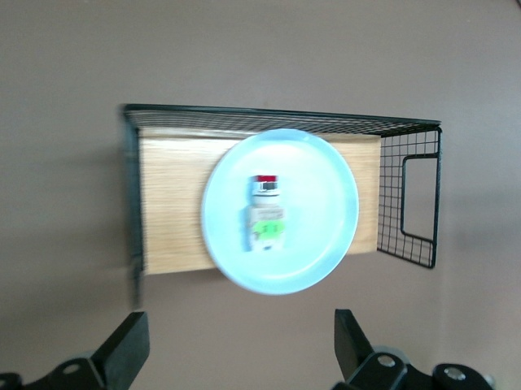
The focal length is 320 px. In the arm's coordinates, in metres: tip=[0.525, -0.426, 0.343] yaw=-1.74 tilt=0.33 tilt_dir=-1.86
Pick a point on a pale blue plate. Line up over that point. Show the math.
Pale blue plate: at (319, 198)
Going straight down, the gripper lands at: (197, 235)
Error right in the image ≈ 0.147 m
Error up in the image ≈ 0.033 m
Image right, in the arm's axes = (cos(yaw), sin(yaw)) = (cos(-1.74), sin(-1.74)) = (-0.168, -0.986)
Image up, in the arm's axes = (-sin(yaw), cos(yaw)) = (0.986, -0.168)
Move = error right × image right + error up × image up = 0.147 × (-0.168, -0.986) + 0.033 × (0.986, -0.168) = (0.008, -0.150) m
Target = tip + move = (0.525, -0.426) + (0.008, -0.150) = (0.533, -0.576) m
Length of the move = √(0.008² + (-0.150)²) = 0.150 m
Already lined up (within 0.02 m)? 0.150 ≥ 0.02, so no
